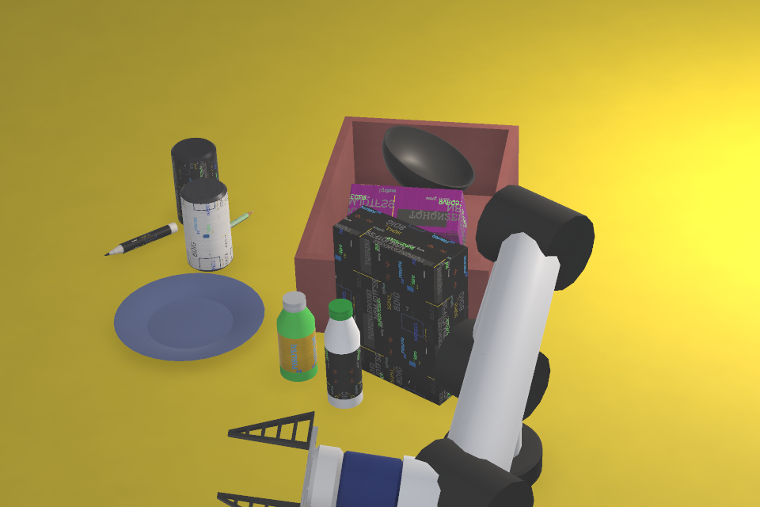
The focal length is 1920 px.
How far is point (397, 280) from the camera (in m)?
2.414
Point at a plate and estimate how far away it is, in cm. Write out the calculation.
Pixel: (189, 317)
Edges: (115, 317), (264, 317)
Size in pixels = 264 - 115 = 149 px
True size ≈ 20.5 cm
Depth = focal length · true size / size in pixels = 1920 · 20.5 / 149 = 264.2 cm
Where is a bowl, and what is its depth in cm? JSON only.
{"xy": [425, 160], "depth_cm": 280.4}
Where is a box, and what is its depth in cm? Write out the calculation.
Pixel: (400, 295)
Edges: (399, 220), (401, 388)
Size in pixels = √((401 - 399)² + (388 - 220)²) = 168 px
True size ≈ 22.6 cm
Depth = focal length · true size / size in pixels = 1920 · 22.6 / 168 = 258.3 cm
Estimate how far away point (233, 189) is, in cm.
293.0
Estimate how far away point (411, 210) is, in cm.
267.5
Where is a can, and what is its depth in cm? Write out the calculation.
Pixel: (207, 224)
Edges: (202, 178), (210, 271)
Size in pixels = √((210 - 202)² + (271 - 178)²) = 93 px
True size ≈ 13.3 cm
Depth = focal length · true size / size in pixels = 1920 · 13.3 / 93 = 274.6 cm
